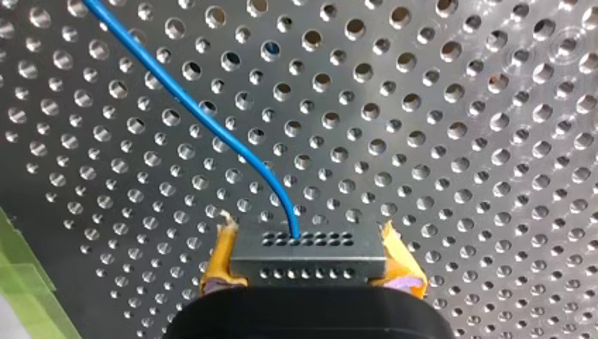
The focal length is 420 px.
Measured from the camera, the connector located at column 308, row 249 is 11.4 centimetres away.
The camera depth at the surface at column 583, row 325 is 28.3 centimetres.
The surface at column 168, row 264 is at a depth of 27.5 centimetres.
